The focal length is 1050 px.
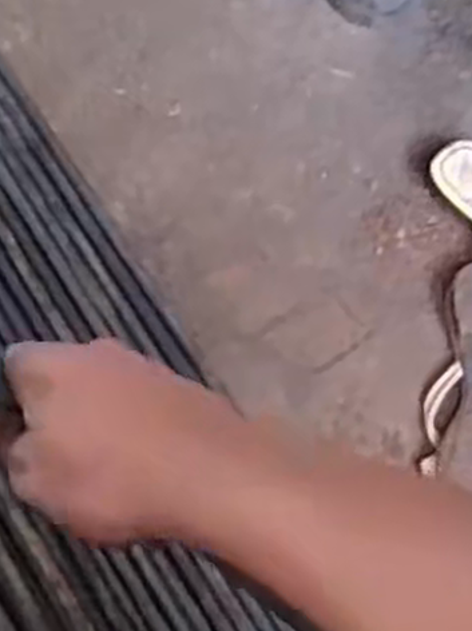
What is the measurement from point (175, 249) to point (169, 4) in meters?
0.29

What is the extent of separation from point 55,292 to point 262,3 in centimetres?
37.6

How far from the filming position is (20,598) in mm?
730

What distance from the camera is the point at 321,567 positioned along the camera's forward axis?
0.986 ft

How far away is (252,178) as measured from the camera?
95.1 centimetres

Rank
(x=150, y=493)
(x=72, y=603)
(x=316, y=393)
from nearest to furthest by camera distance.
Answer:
(x=150, y=493)
(x=72, y=603)
(x=316, y=393)

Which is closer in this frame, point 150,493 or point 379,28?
point 150,493

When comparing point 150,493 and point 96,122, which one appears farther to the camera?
point 96,122

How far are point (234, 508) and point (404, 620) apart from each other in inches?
3.03

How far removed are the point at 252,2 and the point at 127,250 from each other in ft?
1.02

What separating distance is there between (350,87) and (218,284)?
24.5 centimetres

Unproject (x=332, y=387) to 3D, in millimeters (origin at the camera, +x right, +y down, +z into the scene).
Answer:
(78, 58, 849)

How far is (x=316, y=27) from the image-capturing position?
102.0cm

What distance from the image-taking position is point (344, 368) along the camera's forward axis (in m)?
0.85

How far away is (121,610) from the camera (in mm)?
743

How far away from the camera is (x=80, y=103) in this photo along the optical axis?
982 millimetres

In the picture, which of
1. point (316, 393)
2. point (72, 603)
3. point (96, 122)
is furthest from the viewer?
point (96, 122)

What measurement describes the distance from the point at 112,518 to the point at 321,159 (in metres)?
0.64

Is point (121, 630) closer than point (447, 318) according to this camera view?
Yes

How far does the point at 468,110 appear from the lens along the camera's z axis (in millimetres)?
972

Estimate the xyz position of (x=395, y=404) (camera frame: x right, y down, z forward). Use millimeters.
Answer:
(128, 71, 834)

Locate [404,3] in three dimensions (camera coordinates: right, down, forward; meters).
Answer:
(0.164, -0.303, 1.024)

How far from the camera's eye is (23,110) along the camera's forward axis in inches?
38.28
